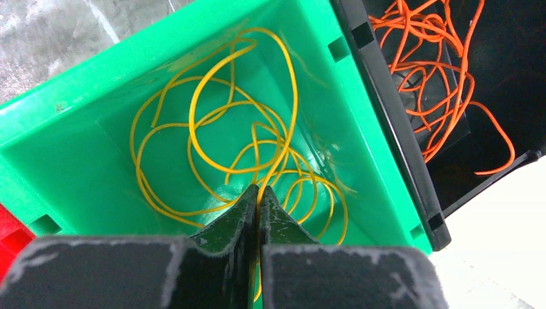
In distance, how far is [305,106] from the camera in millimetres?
142

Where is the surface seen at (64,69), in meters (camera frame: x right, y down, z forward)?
(-0.108, -0.045, 0.143)

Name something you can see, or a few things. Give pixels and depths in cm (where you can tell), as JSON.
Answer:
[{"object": "green bin", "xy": [84, 161], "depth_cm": 11.4}, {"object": "yellow cables", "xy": [248, 170]}]

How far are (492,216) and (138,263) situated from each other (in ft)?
1.015

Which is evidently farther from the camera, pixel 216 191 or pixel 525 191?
pixel 525 191

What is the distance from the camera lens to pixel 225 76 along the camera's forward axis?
16.1 cm

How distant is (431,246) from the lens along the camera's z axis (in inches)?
5.15

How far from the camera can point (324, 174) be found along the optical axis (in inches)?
7.28

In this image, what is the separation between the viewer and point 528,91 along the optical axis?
0.535ft

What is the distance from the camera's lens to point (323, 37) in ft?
0.308

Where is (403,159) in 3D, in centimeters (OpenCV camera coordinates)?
(5.4, 0.1, 11.4)

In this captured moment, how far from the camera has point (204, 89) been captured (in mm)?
160

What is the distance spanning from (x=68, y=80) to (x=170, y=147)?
8.7 centimetres

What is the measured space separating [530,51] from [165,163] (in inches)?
8.41

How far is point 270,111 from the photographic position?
0.172 metres

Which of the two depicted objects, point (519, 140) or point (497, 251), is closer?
point (519, 140)

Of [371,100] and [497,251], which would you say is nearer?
[371,100]

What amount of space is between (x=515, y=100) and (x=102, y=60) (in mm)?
221
